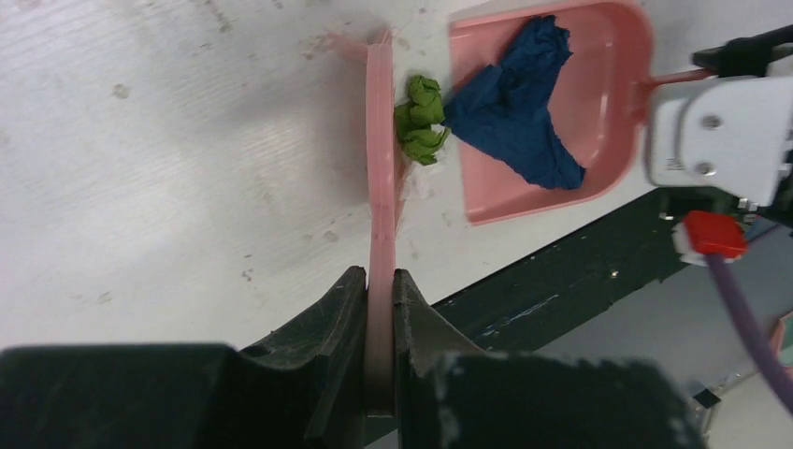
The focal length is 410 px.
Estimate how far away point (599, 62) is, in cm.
28.9
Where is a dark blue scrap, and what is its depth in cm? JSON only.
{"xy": [497, 112], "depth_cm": 27.4}
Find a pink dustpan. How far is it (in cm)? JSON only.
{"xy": [604, 84], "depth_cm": 29.9}
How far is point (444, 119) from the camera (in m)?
0.266
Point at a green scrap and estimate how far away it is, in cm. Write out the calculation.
Pixel: (417, 114)
Edges: (410, 78), (430, 164)
Span in the image = √((430 - 410)² + (164 - 78)²) = 88 px
Actual span ≈ 5.5 cm
Distance from the camera = focal length × actual span / span in the image = 410 × 5.5 / 88 = 25.6 cm
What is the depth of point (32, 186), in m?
0.205
